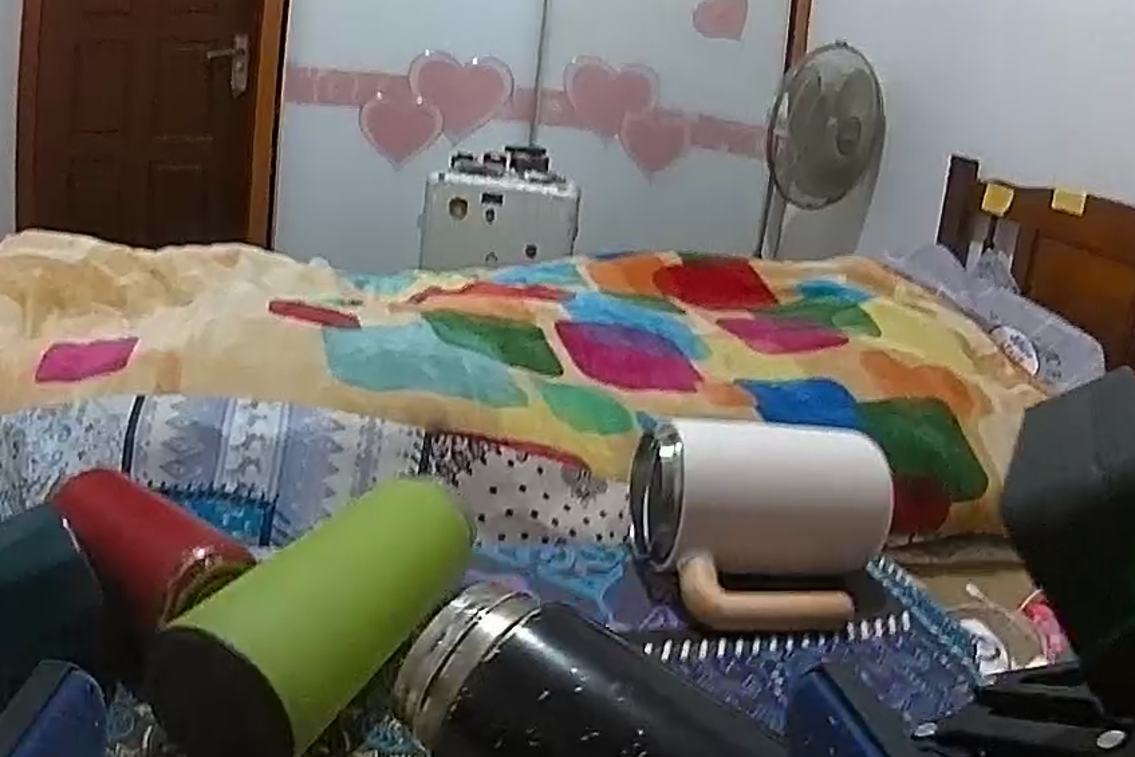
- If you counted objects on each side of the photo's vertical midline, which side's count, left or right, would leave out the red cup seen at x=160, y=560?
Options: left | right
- right
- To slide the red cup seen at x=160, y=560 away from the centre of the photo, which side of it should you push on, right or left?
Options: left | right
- right
